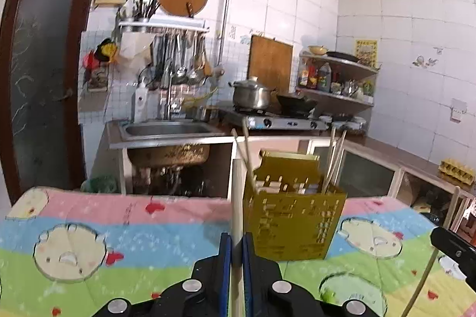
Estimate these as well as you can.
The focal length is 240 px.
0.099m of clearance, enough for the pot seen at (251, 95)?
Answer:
nope
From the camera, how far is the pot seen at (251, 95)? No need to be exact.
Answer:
1.4m
